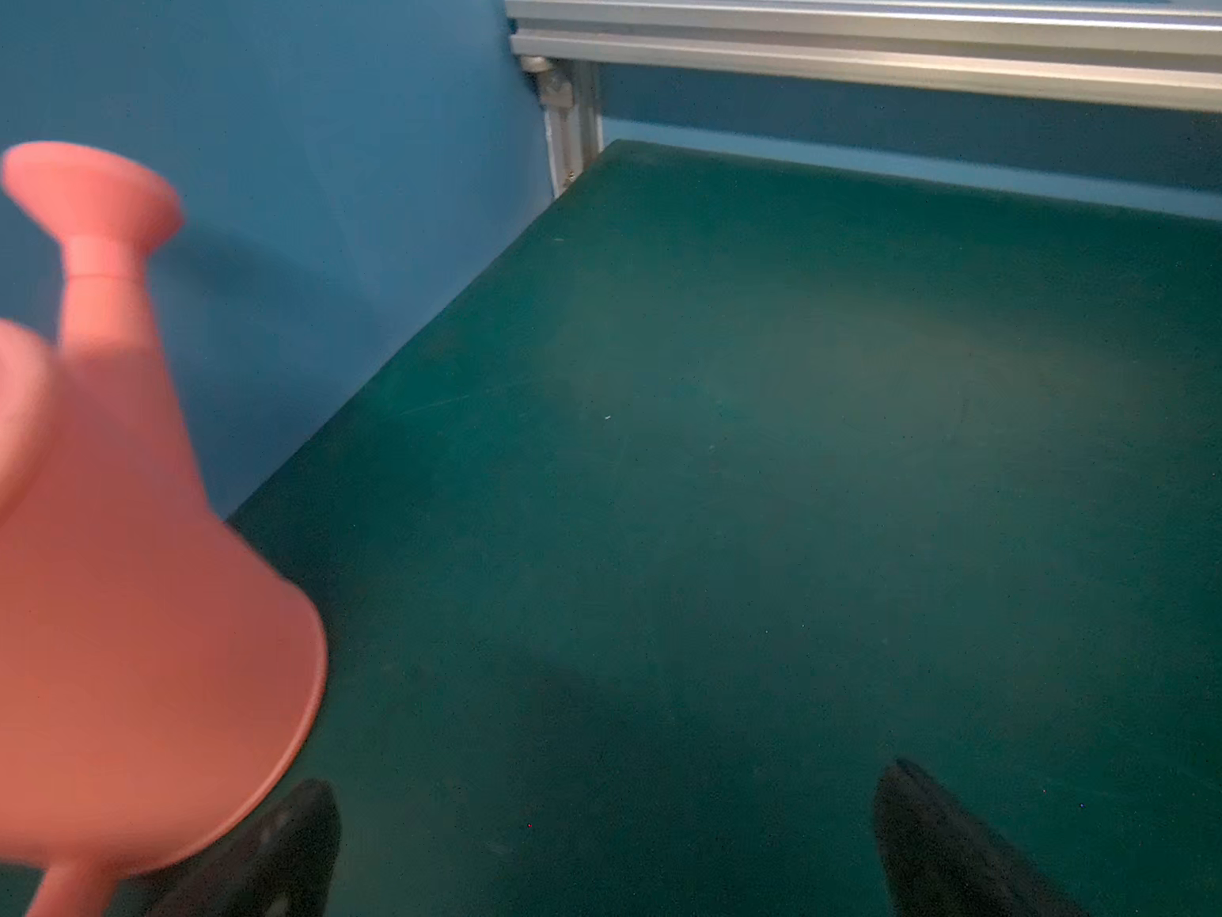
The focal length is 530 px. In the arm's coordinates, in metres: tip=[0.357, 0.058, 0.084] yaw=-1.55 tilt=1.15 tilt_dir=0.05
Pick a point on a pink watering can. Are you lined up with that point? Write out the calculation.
Pink watering can: pixel (88, 661)
Spot straight below the gripper: (605, 847)
Gap right in the picture ~ -0.104 m
Gap up in the picture ~ 0.023 m
Picture right, in the arm's axes = (cos(yaw), sin(yaw)) = (cos(-1.55), sin(-1.55)) = (0.021, -1.000)
Picture up, in the arm's axes = (-sin(yaw), cos(yaw)) = (1.000, 0.021)
Move = gap right * picture right + gap up * picture up = -0.104 * (0.021, -1.000) + 0.023 * (1.000, 0.021) = (0.021, 0.104) m
New position = tip + move = (0.357, 0.058) + (0.021, 0.104) = (0.378, 0.162) m
Length of the move = sqrt(0.021**2 + 0.104**2) = 0.106 m
Lined up (within 0.02 m)? 0.106 >= 0.02, so no
